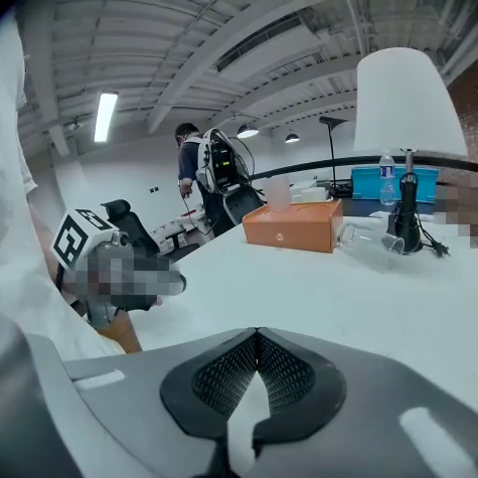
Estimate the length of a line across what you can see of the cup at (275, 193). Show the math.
True size: about 7.0 cm
Endpoints: (264, 195), (290, 192)
Size in pixels = sqrt((290 - 264)^2 + (195 - 192)^2) = 26 px
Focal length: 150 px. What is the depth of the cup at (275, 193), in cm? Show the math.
Distance = focal length * true size / size in pixels = 150 * 7.0 / 26 = 40.4 cm
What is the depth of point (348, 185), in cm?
98.0
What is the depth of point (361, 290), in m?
0.203
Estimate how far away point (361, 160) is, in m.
1.156
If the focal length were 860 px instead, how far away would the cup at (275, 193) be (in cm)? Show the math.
Distance = focal length * true size / size in pixels = 860 * 7.0 / 26 = 231.5 cm
